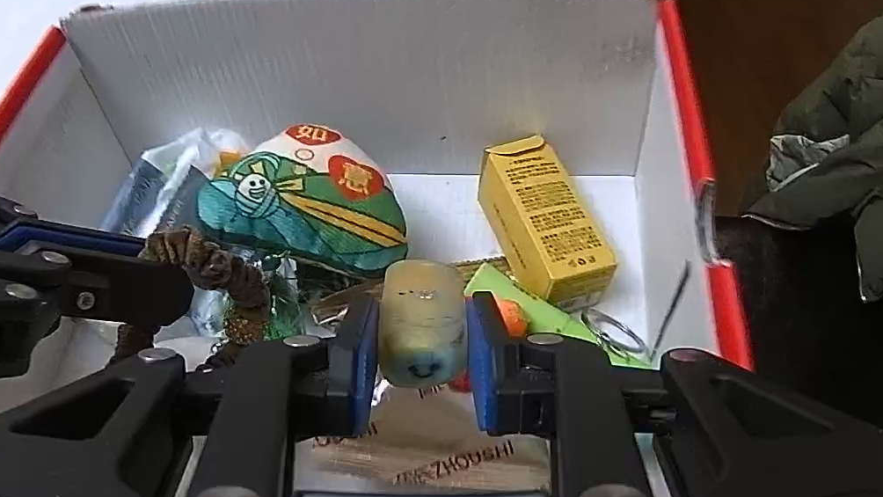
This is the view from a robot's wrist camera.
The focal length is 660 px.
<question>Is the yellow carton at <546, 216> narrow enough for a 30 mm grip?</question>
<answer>no</answer>
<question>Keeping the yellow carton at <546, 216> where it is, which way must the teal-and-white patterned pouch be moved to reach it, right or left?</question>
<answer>right</answer>
